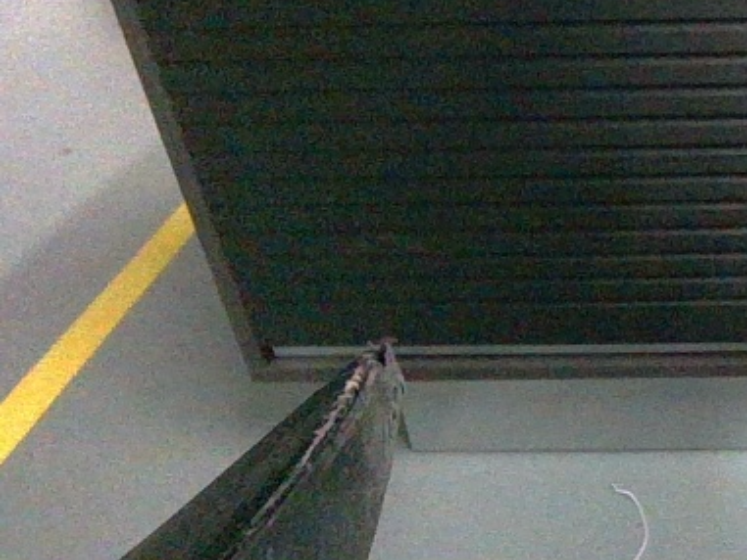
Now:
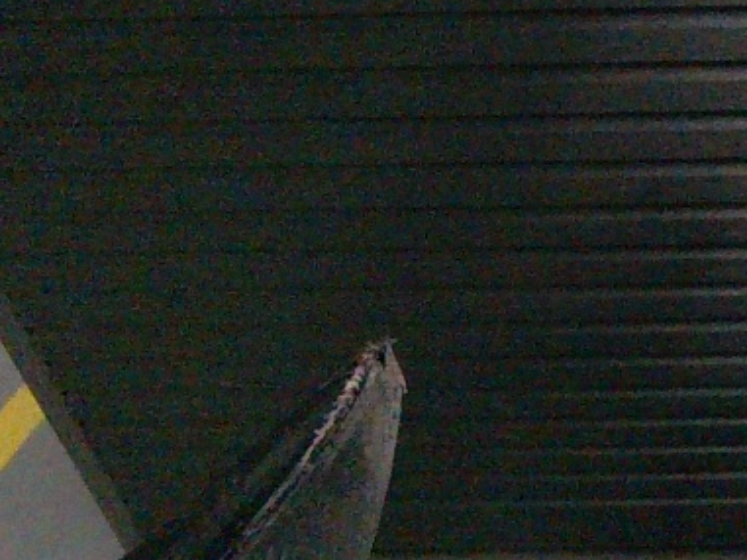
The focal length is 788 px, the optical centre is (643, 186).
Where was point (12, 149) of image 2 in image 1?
[186, 18]
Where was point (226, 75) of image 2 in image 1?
out of view
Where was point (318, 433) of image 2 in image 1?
on the gripper
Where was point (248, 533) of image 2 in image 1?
on the gripper
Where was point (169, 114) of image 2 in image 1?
out of view
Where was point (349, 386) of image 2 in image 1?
on the gripper
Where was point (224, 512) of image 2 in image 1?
on the gripper
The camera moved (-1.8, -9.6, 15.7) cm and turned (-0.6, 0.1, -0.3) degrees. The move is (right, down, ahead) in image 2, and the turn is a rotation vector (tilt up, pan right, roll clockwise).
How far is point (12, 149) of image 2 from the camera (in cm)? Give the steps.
Match in image 1: (186, 18)
Lens distortion: small
With the camera's turn undone = (186, 18) rotated by (0.6, -0.1, 0.3) degrees = (184, 7)
Parallax in x = 184 − 12 = 172 px
Pixels from centre = 184 − 643 = -459 px
Depth = (focal length × move right − pixels from centre × move ahead) ÷ parallax = (788 × (-1.8) − (-459) × 15.7) ÷ 172 = (-1418.4 − (-7206.3)) ÷ 172 = 5787.9 ÷ 172 = 33.7 cm
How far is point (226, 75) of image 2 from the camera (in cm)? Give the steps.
Match in image 1: out of view, so can't triangulate
Depth by eye ≈ 31.3 cm
